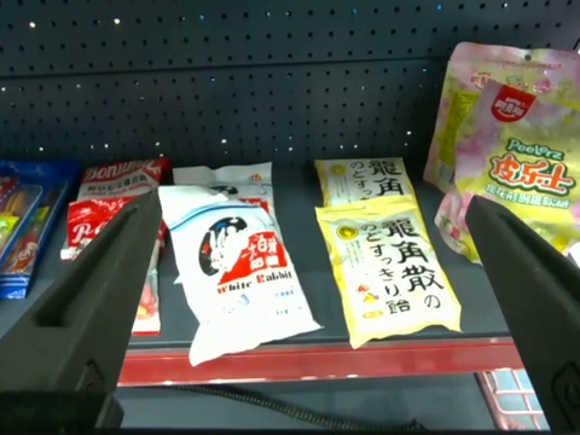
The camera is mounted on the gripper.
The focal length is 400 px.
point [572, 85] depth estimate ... 452 millimetres
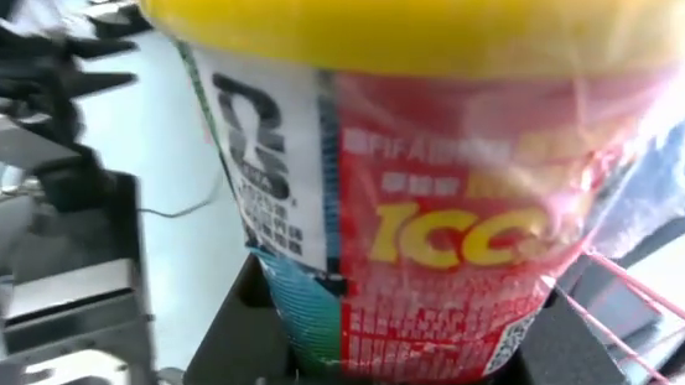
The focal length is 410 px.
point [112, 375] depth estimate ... 420 millimetres
